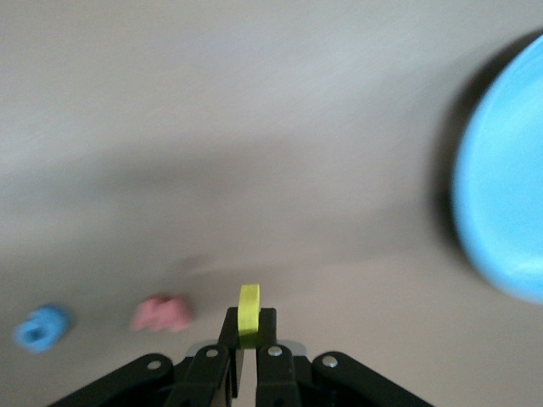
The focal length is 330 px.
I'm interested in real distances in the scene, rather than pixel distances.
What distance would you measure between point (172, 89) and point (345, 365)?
0.600 ft

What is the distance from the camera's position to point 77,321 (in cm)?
24.3

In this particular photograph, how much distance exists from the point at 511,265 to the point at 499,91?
0.128m

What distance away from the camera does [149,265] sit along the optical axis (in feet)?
0.773

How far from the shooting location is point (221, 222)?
23.1 centimetres

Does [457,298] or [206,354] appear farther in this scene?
[457,298]

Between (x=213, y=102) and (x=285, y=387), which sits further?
(x=213, y=102)

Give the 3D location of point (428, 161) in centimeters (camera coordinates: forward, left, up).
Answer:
(23.0, -10.9, 3.0)

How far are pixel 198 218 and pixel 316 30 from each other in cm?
14.5

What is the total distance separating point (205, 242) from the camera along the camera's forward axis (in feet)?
0.768

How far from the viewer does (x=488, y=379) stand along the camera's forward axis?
0.926 feet

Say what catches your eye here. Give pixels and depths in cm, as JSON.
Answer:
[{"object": "small yellow letter", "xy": [249, 313], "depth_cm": 13.9}, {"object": "sky blue plate", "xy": [505, 194], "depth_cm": 23.3}]

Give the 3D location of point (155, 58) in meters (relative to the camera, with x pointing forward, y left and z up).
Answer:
(0.202, 0.073, 0.091)

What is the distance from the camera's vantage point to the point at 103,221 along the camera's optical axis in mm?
225

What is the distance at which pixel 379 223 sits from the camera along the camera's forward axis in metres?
0.239

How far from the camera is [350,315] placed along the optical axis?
257mm

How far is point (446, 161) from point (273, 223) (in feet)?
0.426
